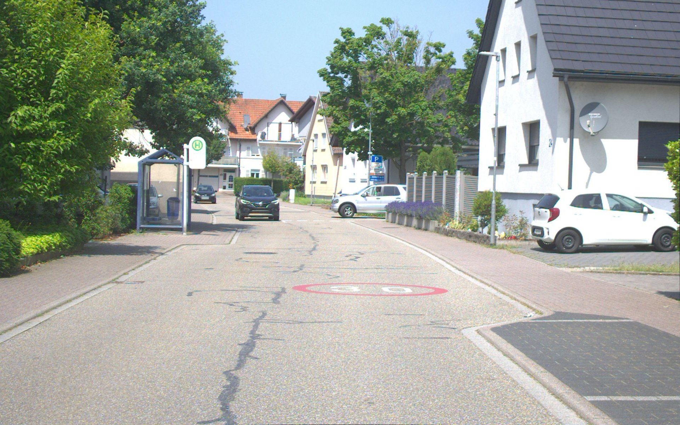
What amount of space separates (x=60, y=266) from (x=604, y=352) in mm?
12379

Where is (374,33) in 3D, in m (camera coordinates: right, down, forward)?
(2.02, -9.46, 66.26)

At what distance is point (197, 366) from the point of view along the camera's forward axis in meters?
10.5

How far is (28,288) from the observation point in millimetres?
17253

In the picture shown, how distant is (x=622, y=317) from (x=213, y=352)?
5.76m

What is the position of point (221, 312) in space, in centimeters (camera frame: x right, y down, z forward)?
(-145, 128, 1504)

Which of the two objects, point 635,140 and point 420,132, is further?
point 420,132

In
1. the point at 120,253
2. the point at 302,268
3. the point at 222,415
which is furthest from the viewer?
the point at 120,253

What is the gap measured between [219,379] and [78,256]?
14.6 m

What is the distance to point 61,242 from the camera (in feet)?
75.4

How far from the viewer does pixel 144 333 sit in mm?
12822

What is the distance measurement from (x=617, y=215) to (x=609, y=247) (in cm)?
191

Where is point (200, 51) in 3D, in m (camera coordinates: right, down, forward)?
(-4.84, -5.51, 42.89)

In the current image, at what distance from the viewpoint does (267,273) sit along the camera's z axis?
71.0ft

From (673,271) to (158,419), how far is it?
16430mm

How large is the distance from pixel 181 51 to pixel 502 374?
98.0ft

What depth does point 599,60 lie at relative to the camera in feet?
101

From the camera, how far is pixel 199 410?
841cm

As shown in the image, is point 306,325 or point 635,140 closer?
point 306,325

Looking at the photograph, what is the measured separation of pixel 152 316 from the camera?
14428 mm

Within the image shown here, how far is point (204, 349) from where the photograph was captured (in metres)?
11.6

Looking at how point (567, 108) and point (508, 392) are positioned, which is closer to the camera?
point (508, 392)

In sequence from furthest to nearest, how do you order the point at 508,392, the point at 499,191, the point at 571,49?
the point at 499,191, the point at 571,49, the point at 508,392
